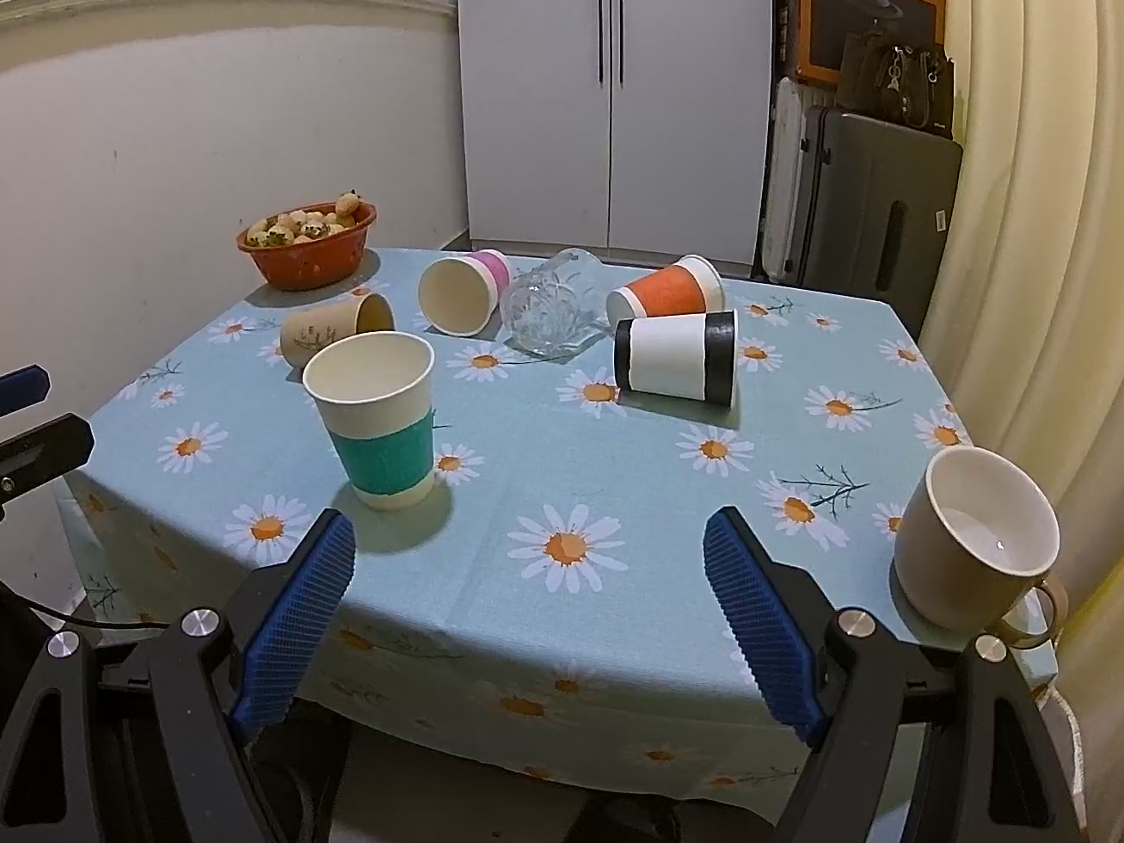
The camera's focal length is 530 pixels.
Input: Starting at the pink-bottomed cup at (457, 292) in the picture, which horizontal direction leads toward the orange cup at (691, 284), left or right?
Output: right
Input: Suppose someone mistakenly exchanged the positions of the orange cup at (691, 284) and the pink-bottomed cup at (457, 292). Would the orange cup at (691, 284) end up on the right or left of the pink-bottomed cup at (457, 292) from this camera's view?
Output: left
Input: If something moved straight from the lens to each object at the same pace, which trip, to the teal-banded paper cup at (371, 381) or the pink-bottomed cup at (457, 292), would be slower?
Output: the pink-bottomed cup
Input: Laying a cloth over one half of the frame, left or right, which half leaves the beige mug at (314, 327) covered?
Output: left
